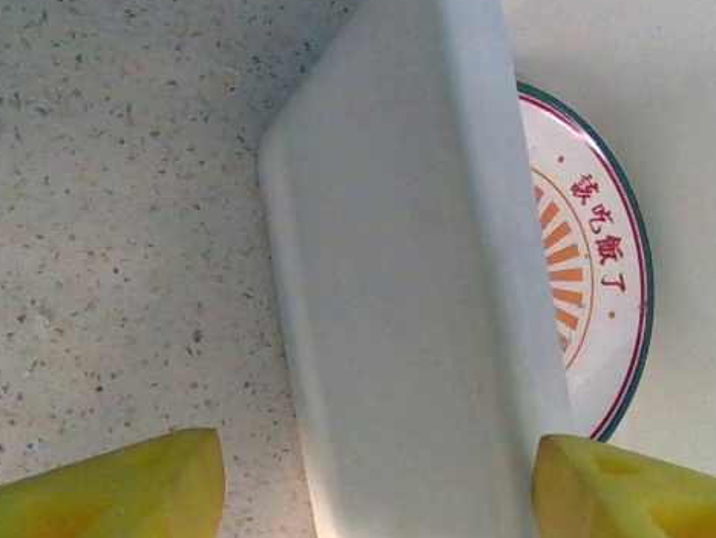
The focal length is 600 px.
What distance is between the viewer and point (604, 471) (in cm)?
7.6

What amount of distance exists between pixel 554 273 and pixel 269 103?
154 mm

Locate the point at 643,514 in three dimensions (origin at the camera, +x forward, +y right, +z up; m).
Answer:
(0.066, 0.031, -0.027)

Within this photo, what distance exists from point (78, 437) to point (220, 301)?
0.072 meters

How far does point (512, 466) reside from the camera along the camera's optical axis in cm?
9.6

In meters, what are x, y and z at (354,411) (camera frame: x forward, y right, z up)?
(0.187, -0.001, -0.044)

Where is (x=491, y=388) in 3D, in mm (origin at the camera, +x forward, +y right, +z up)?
(98, 22, -20)

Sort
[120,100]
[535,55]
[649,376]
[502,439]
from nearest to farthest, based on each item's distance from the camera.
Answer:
[502,439] → [120,100] → [535,55] → [649,376]

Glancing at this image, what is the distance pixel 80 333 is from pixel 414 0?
18.5 cm

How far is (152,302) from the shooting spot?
0.785ft

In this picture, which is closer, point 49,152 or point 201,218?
point 49,152

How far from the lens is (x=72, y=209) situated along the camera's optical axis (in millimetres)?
229

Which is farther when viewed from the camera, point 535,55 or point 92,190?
point 535,55

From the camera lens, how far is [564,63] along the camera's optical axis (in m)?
0.269

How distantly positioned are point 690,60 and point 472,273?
223mm

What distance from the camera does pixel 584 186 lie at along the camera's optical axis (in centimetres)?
28.4

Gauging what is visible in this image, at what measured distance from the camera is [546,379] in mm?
95

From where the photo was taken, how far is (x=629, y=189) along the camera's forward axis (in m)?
0.292

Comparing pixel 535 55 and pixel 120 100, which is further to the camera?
pixel 535 55

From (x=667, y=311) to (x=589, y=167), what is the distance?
0.090 metres

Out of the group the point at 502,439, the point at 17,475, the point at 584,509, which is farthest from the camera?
the point at 17,475

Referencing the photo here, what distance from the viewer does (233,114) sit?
0.258m
